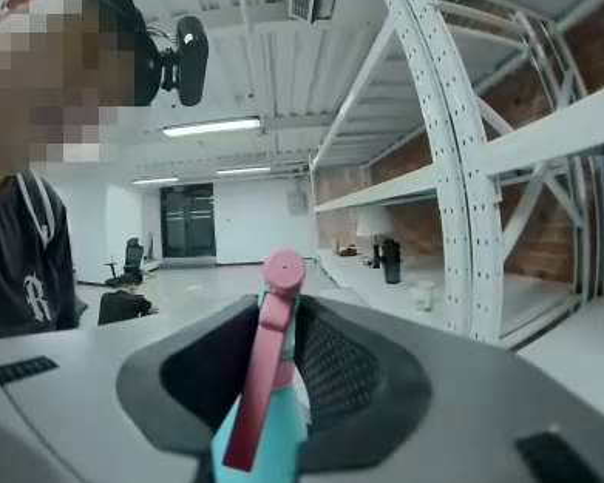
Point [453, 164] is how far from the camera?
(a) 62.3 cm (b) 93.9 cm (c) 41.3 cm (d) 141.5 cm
(c) 41.3 cm
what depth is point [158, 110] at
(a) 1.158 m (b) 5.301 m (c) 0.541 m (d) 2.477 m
(d) 2.477 m
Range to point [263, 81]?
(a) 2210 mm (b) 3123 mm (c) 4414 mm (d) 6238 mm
(a) 2210 mm
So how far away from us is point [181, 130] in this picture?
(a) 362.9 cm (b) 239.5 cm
(b) 239.5 cm
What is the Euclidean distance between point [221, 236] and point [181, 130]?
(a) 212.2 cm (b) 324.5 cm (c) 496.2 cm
(b) 324.5 cm
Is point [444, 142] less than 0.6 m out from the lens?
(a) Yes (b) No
(a) Yes
